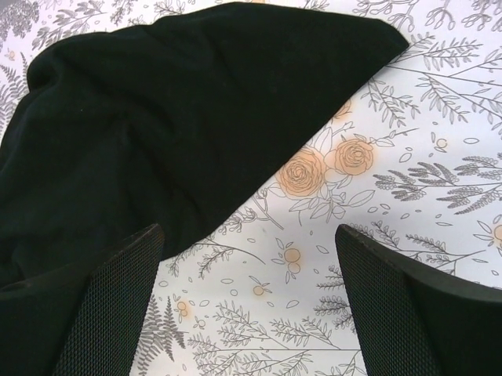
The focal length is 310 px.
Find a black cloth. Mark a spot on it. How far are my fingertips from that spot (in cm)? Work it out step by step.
Where the fingertips would meet: pixel (248, 231), depth ≈ 14.9 cm
Black cloth: pixel (158, 123), depth ≈ 24.6 cm
Ahead = object depth - fingertip depth = 24.6 - 14.9 = 9.7 cm
Right of the fingertips ≈ -7.3 cm
Down from the fingertips ≈ -7.4 cm
Straight-line distance = sqrt(ahead^2 + right^2 + down^2) = sqrt(9.7^2 + (-7.3)^2 + (-7.4)^2) = 14.2 cm
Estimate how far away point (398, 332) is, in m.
0.086
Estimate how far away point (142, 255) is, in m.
0.122
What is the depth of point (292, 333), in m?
0.243
